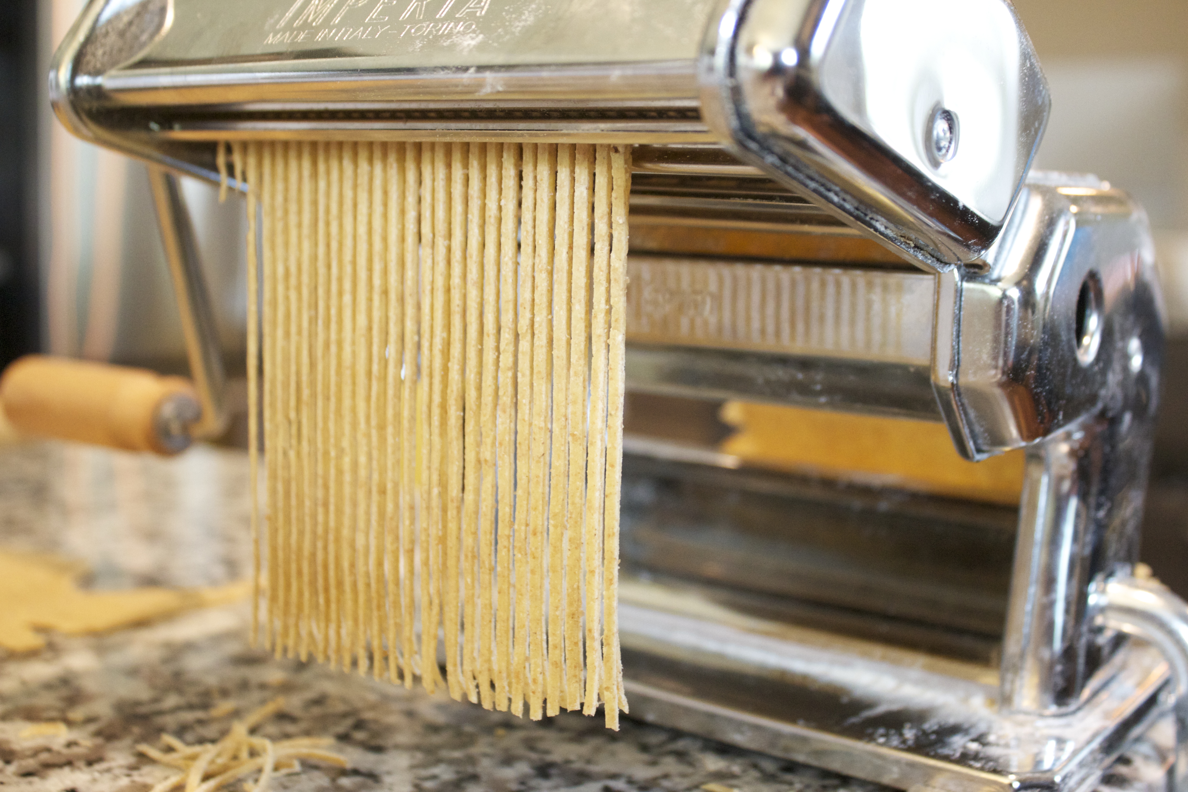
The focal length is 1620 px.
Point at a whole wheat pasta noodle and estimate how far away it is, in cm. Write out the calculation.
Position in the image: (615, 422)
Endpoints: (611, 726), (620, 146)
Span in the image = √((620 - 611)² + (726 - 146)²) = 580 px
Actual span ≈ 13.0 cm
Depth = focal length × actual span / span in the image = 1620 × 13.0 / 580 = 36.3 cm
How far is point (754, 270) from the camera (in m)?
0.414
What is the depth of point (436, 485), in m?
0.391
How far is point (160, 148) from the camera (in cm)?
42.7
